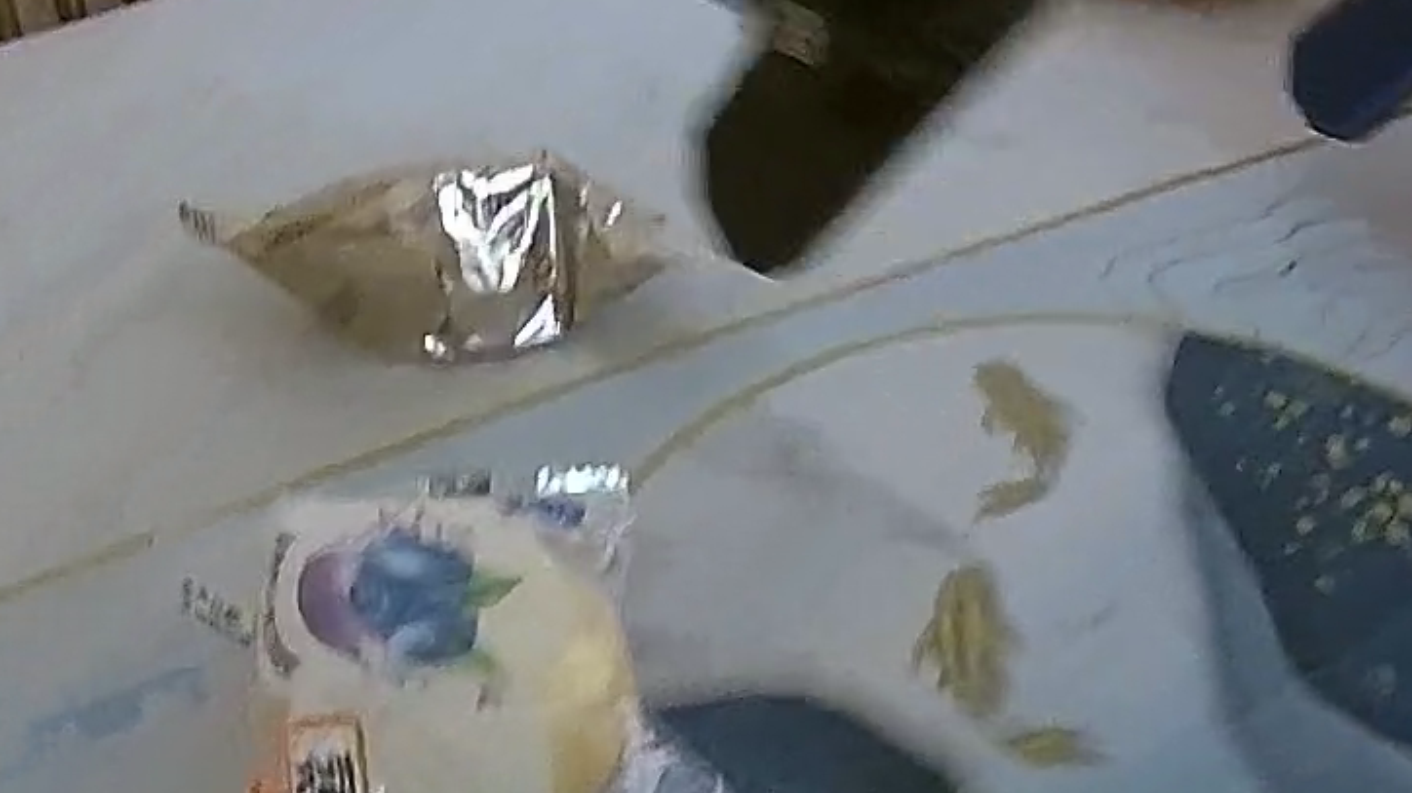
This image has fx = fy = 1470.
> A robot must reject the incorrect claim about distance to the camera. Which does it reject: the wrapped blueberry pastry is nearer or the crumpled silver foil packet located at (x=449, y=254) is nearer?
The crumpled silver foil packet is nearer
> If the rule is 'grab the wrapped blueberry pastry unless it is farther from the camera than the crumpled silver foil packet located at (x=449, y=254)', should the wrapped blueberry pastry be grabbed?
Yes
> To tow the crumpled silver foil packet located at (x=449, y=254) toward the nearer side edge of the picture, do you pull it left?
Yes
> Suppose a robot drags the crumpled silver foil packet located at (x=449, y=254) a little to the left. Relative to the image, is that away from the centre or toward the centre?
Away from the centre
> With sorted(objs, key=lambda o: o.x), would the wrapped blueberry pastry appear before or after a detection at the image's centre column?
Before
